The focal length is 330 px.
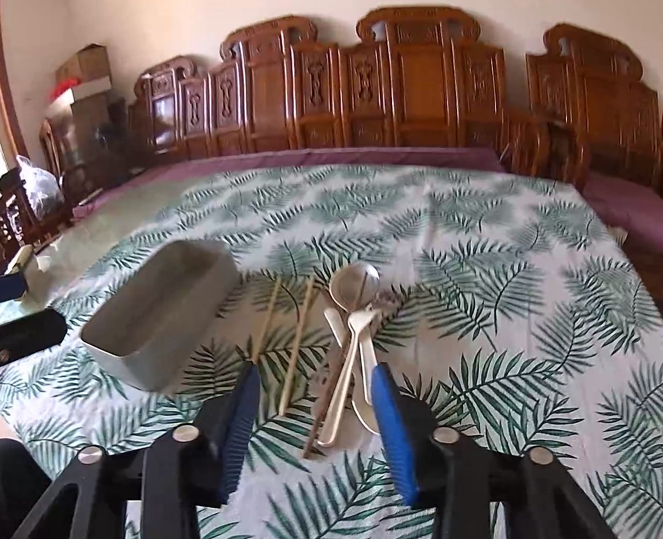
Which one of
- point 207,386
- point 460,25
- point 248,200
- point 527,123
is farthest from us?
point 460,25

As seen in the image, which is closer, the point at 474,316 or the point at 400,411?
the point at 400,411

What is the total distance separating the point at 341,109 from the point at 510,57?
2.607 ft

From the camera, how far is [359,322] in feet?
1.005

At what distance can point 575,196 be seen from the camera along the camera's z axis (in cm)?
56.3

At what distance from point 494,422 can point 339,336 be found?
166mm

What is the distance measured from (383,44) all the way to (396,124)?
1.221ft

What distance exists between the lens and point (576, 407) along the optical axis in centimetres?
21.4

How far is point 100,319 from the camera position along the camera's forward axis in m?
0.321

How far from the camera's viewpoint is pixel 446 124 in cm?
120.0

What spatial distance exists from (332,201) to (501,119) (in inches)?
38.61

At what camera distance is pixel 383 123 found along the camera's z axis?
1.285 metres

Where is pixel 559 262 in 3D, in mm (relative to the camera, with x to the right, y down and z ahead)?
(325, -15, 386)

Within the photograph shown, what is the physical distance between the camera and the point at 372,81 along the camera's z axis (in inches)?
48.46

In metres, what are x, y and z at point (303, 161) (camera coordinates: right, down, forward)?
(-0.105, -0.423, 1.242)

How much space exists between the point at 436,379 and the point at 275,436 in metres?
0.148

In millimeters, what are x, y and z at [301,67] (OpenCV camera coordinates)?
(-124, -926, 1295)

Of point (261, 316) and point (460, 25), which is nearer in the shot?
point (261, 316)

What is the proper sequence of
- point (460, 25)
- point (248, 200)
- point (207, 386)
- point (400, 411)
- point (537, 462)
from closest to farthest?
1. point (537, 462)
2. point (400, 411)
3. point (207, 386)
4. point (248, 200)
5. point (460, 25)

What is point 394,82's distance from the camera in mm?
1204

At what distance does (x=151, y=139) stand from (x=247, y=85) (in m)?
0.759

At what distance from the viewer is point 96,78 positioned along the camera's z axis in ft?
4.878

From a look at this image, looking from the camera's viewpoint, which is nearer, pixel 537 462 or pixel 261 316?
pixel 537 462
